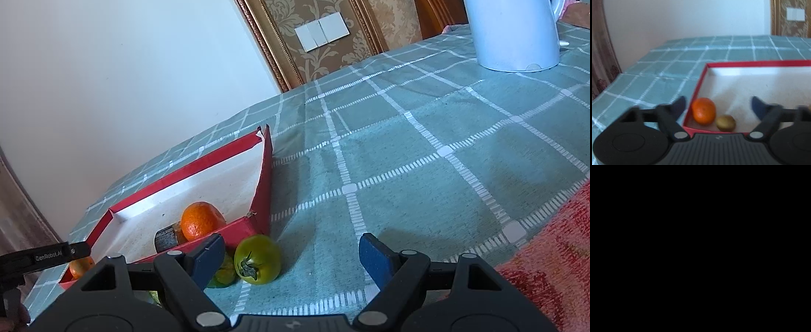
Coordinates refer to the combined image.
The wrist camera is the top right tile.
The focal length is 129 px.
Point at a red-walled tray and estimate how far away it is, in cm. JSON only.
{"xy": [759, 62], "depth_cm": 30.0}
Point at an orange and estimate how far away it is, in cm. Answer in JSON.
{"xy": [703, 111], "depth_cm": 17.7}
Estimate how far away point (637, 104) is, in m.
0.245
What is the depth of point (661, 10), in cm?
72.9
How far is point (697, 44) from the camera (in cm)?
56.6
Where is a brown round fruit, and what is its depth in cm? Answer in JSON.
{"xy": [726, 123], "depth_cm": 16.4}
